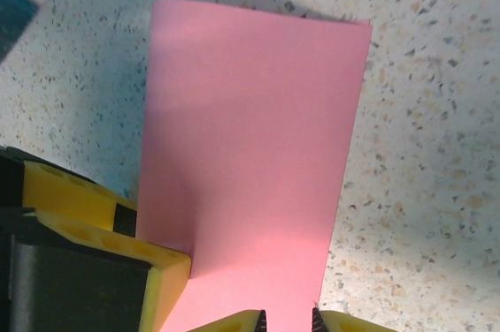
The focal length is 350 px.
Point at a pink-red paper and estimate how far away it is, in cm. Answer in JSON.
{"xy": [254, 89], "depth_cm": 13.8}
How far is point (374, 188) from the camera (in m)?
0.125
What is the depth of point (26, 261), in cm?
8.7
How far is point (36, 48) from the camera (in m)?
0.210
